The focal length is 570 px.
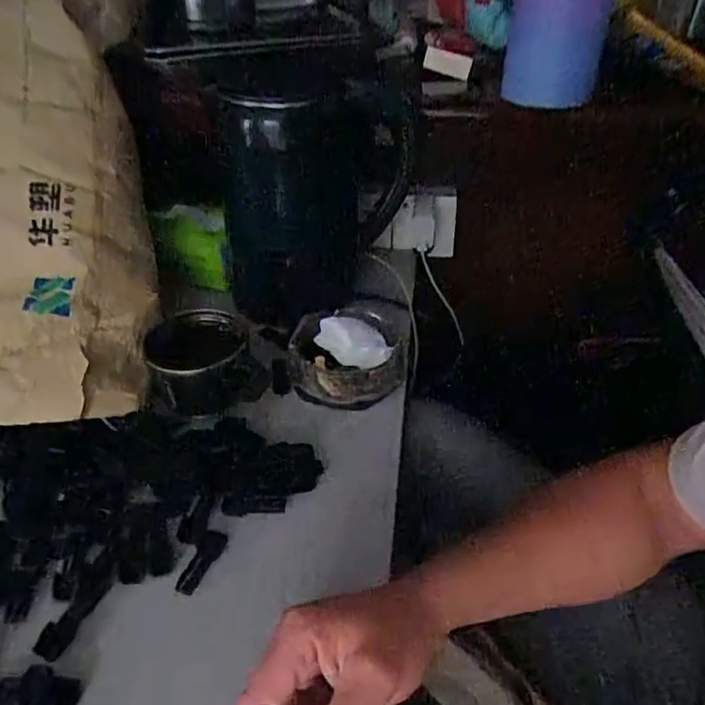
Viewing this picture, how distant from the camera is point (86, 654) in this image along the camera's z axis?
1.244ft

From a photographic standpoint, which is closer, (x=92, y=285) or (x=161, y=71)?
(x=92, y=285)

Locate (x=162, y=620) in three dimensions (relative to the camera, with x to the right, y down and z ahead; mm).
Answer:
(-133, 187, 400)

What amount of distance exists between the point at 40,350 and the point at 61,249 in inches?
3.90

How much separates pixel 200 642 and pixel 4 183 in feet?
1.537

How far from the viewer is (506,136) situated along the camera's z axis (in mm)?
664

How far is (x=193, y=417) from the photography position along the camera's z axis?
1.764 feet

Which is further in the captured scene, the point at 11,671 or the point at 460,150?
the point at 460,150

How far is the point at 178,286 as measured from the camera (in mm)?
735

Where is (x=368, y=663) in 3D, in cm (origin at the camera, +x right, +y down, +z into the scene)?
(0.9, 16.5, 30.5)

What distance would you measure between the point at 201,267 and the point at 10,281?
0.740 feet

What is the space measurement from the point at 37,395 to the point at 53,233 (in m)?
0.158

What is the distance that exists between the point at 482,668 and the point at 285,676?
0.262 m

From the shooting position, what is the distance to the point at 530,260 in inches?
32.40

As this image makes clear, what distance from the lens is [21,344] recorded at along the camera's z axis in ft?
1.755

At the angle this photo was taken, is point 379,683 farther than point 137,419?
No

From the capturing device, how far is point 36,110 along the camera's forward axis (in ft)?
1.830

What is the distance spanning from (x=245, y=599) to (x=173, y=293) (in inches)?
16.98

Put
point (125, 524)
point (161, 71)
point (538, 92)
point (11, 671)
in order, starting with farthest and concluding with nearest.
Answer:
point (161, 71) > point (538, 92) > point (125, 524) > point (11, 671)

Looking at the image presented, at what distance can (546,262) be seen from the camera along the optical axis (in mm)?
836

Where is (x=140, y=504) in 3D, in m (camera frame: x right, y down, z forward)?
(-0.170, 0.122, 0.459)

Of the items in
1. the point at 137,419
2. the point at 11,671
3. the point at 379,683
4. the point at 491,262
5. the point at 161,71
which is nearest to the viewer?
the point at 379,683

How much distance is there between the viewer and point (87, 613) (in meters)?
0.398
